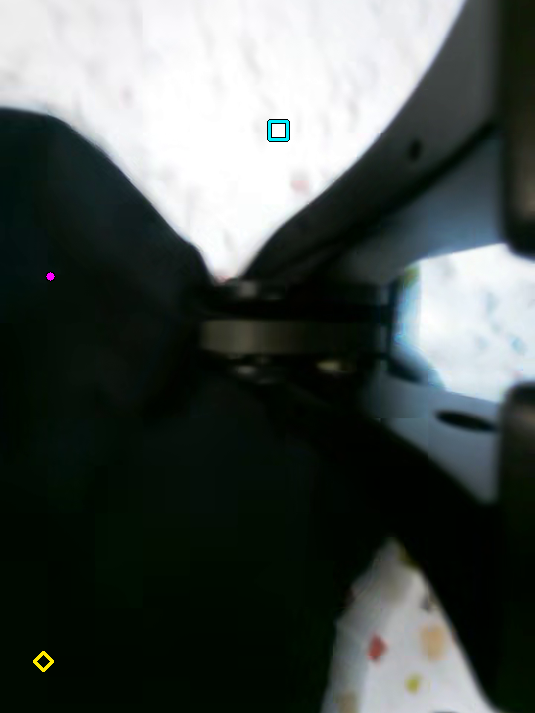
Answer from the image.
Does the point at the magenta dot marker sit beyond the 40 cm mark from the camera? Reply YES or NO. NO.
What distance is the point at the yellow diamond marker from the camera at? Approx. 16 cm.
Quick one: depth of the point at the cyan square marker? Approx. 20 cm.
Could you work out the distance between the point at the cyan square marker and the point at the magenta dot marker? Approx. 13 cm.
